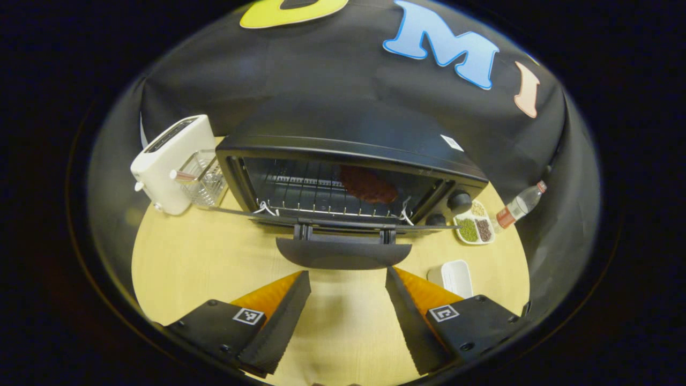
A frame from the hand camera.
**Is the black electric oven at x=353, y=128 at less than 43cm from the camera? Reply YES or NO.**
YES.

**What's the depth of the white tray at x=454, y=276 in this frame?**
About 24.5cm.

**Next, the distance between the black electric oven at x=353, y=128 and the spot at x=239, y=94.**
About 43.0cm.

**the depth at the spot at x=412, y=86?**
About 33.7cm.

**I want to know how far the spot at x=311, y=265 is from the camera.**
About 13.2cm.

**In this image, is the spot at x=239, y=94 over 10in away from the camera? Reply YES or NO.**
YES.

